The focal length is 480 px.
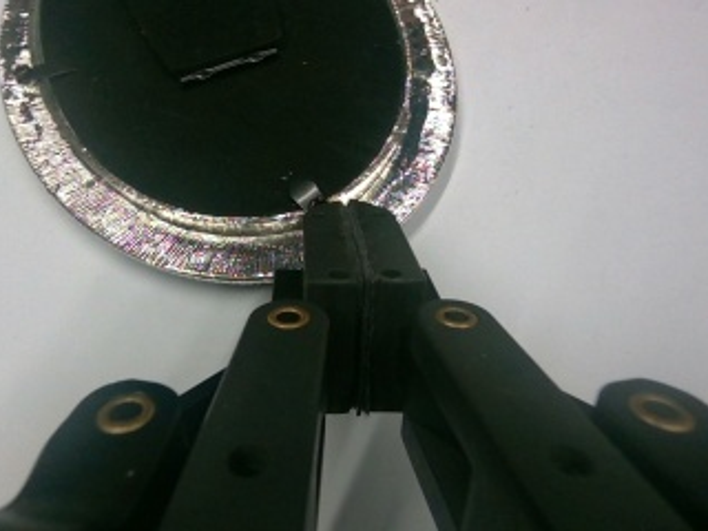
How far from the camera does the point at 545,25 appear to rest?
15.3 cm

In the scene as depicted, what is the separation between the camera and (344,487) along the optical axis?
0.092 meters

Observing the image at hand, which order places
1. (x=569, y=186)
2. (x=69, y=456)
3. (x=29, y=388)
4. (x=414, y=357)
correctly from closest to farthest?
1. (x=69, y=456)
2. (x=414, y=357)
3. (x=29, y=388)
4. (x=569, y=186)

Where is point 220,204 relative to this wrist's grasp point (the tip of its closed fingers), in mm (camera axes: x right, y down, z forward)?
(-26, -9, 1)

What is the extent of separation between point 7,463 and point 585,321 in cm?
12.5

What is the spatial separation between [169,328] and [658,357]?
0.346 ft

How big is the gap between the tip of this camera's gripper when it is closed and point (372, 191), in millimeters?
16

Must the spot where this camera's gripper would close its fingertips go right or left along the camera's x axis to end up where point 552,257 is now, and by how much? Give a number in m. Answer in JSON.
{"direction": "right", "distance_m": 0.051}

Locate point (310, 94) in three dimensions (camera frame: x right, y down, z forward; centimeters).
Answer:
(-1.1, -4.5, 12.4)

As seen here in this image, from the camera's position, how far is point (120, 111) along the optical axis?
0.119 meters

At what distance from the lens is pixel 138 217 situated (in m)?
0.114

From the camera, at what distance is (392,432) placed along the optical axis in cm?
9.1

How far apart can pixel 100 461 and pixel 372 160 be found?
8.7 cm

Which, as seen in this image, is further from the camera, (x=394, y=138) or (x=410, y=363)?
(x=394, y=138)

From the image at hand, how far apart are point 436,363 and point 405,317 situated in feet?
0.049

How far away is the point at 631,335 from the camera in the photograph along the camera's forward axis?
0.355 ft

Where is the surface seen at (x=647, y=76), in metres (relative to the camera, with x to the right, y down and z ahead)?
(0.083, -0.054, 0.143)

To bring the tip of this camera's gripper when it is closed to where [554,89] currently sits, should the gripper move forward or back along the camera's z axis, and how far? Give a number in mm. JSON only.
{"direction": "forward", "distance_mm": 33}

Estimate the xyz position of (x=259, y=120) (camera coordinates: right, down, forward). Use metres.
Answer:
(-0.024, -0.037, 0.120)

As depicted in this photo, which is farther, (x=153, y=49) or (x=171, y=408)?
(x=153, y=49)

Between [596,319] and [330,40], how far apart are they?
0.097 metres

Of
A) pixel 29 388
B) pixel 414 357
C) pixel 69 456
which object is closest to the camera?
pixel 69 456

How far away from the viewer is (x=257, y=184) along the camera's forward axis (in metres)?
0.112

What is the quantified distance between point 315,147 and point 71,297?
0.224 ft

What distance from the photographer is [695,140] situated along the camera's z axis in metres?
0.133

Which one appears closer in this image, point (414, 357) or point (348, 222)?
point (414, 357)

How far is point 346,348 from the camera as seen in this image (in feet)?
0.273
